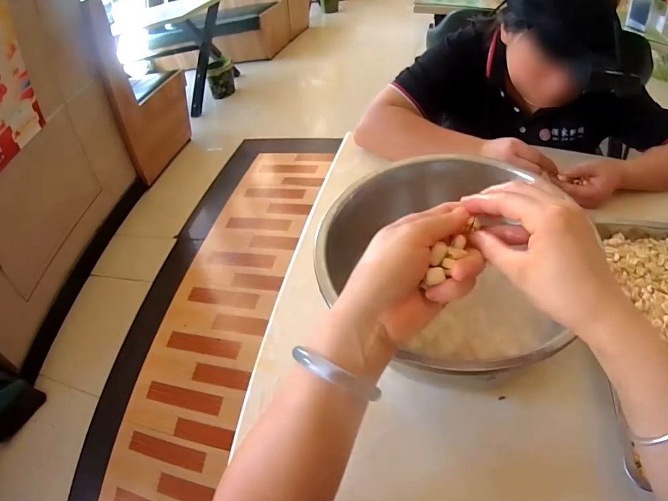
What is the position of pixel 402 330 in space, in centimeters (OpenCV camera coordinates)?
(4.7, 5.6, 28.9)

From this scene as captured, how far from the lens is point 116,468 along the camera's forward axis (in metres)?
1.09

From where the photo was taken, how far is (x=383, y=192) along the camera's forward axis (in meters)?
0.42

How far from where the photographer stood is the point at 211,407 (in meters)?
1.21

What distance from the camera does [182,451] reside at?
1118mm

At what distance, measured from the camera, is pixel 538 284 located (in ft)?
0.81

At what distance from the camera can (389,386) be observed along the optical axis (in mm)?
427

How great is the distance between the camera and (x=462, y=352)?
40.5 cm

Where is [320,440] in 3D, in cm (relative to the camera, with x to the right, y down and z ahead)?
(-1.4, 12.8, 27.1)

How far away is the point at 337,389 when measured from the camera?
27.5 cm

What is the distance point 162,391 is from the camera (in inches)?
49.84

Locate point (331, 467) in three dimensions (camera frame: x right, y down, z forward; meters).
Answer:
(-0.009, 0.153, 0.276)
